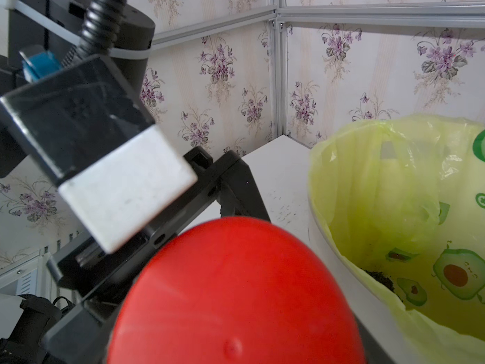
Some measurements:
What's the straight-line gap from fingertip to the yellow-green avocado liner seen at 371,178? In millimetres, please. A rough figure will do. Tell me briefly. -> The yellow-green avocado liner seen at 371,178 is located 307 millimeters from the end effector's fingertips.
